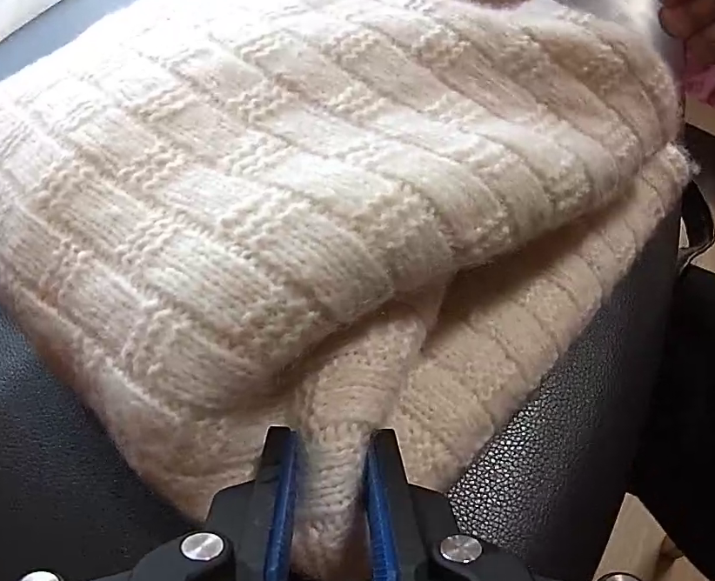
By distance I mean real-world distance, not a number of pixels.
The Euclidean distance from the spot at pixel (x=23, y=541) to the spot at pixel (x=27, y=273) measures 4.1 inches.
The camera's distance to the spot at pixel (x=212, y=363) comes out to 4.4 inches.
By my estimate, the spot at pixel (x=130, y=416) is 4.5 inches from the camera.
